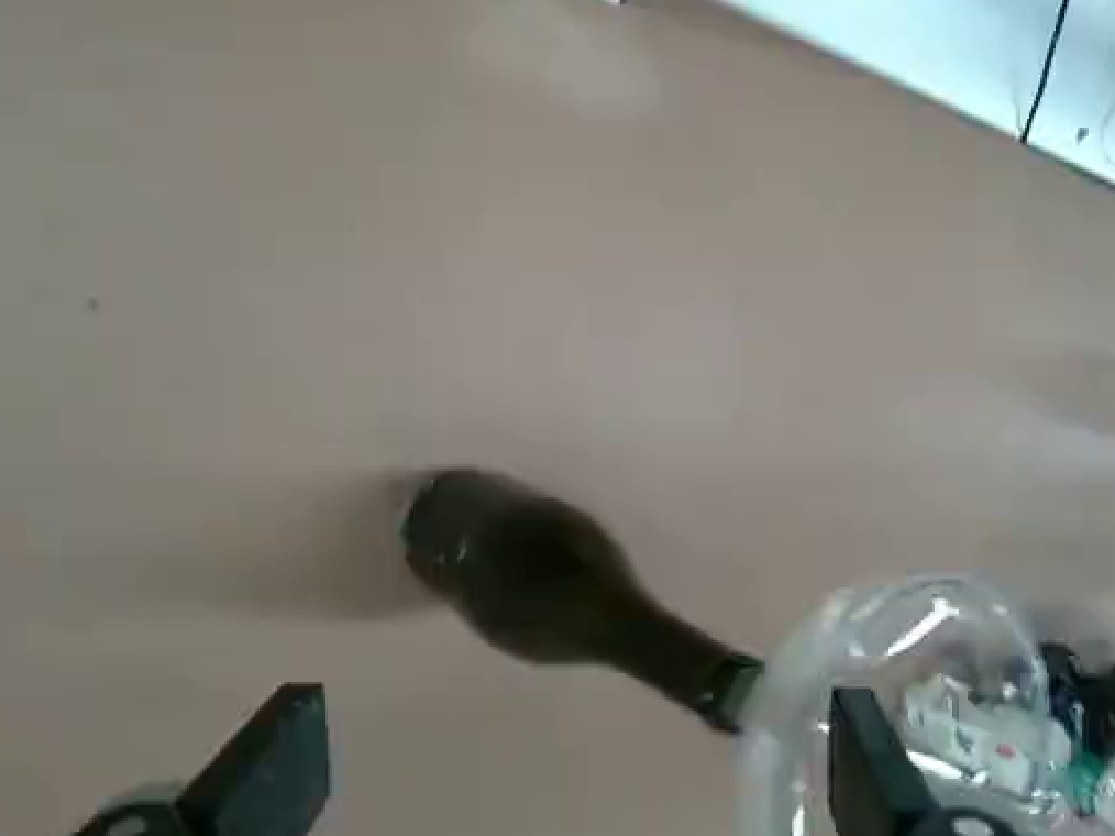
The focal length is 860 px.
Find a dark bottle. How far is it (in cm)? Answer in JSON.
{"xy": [528, 568], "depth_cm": 40.1}
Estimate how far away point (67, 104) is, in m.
0.424
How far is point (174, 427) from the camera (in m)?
0.463
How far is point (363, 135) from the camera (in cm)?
49.6
